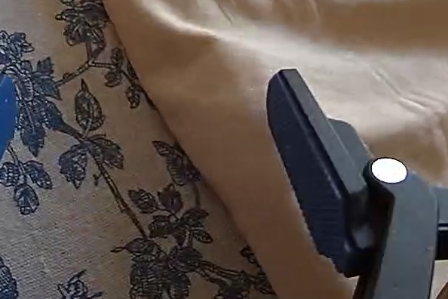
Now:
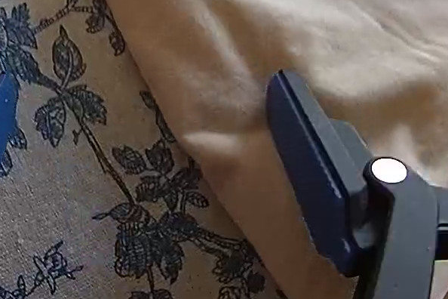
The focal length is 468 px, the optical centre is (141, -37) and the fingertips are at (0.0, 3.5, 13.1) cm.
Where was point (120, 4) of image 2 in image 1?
[136, 58]
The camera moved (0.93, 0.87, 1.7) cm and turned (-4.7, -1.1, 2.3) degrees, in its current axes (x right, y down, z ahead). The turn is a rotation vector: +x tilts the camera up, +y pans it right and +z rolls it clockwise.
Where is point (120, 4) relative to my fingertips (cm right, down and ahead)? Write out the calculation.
Match in image 1: (136, 58)
Lens distortion: small
With the camera's turn undone = (136, 58) rotated by (4.7, 1.1, -2.3) degrees = (148, 19)
Disparity in x = 148 − 120 = 28 px
Pixels from centre = 148 − 141 = 7 px
Depth = (focal length × move right − pixels from centre × move ahead) ÷ disparity = (468 × 0.93 − 7 × 1.7) ÷ 28 = (435.24 − 11.9) ÷ 28 = 423.34 ÷ 28 = 15.1 cm
Right of the camera = (x − centre x) × depth ÷ focal length = (120 − 141) × 15.1 ÷ 468 = -0.7 cm
Down from the camera = (y − centre y) × depth ÷ focal length = (4 − (-37)) × 15.1 ÷ 468 = 1.3 cm
From the fingertips = (right, down, depth) − fingertips = (-0.7, 1.3, 15.1) − (0.0, 3.5, 13.1) = (-0.7, -2.2, 2.0) cm
If I closed now, would that point be between the fingertips? no
